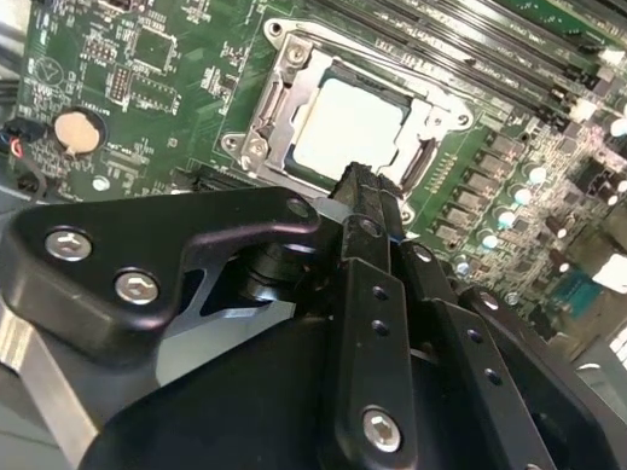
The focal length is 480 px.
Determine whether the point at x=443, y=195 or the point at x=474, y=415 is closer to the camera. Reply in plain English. Of the point at x=443, y=195 and the point at x=474, y=415, the one in front from the camera's view is the point at x=474, y=415.
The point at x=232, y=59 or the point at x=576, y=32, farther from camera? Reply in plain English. Given the point at x=232, y=59 and the point at x=576, y=32, the farther one from the lens is the point at x=232, y=59.
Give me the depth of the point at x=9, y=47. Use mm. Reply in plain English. The distance between the camera and the point at x=9, y=47 comes out to 223 mm.
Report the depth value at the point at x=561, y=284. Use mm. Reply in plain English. The estimated depth of the point at x=561, y=284 from the camera is 264 mm.
